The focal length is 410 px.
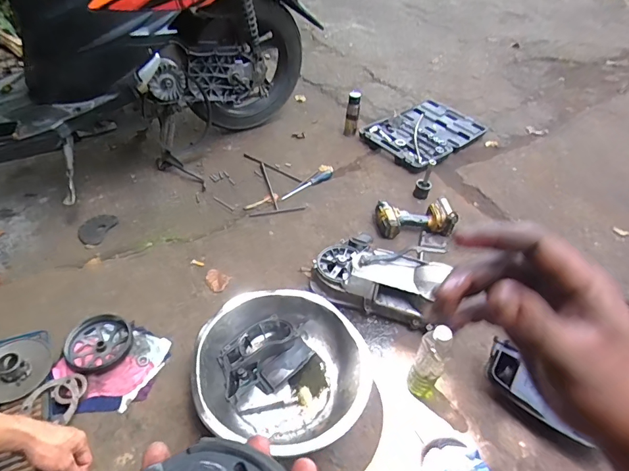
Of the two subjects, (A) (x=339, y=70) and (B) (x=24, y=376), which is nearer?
(B) (x=24, y=376)

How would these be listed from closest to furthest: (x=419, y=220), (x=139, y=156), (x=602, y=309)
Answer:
1. (x=602, y=309)
2. (x=419, y=220)
3. (x=139, y=156)

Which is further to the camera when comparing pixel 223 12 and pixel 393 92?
pixel 393 92

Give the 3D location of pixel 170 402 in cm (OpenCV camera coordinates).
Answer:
(-30.5, 35.3, 86.6)

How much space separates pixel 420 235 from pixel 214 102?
91.2cm

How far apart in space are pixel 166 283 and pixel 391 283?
0.597 metres

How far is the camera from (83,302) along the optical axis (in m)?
1.036

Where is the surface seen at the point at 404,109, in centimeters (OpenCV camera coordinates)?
(44.8, -62.4, 203.1)

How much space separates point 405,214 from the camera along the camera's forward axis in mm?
1385

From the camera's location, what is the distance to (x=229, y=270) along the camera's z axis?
3.833ft

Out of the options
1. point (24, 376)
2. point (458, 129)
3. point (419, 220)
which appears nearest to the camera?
point (24, 376)

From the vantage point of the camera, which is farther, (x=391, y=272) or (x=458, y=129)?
(x=458, y=129)

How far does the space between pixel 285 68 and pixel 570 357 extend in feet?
5.584

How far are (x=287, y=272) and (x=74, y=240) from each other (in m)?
0.649

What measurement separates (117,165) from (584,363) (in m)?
1.618

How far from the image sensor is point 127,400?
85.2 centimetres

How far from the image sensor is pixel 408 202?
1.512 m

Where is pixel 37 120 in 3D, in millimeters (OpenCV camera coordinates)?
(-791, -328, 1173)

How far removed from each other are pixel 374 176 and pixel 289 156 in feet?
1.170

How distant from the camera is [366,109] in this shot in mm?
2022

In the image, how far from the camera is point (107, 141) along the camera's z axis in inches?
63.70

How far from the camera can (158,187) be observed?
1433 mm

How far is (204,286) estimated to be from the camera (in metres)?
1.107
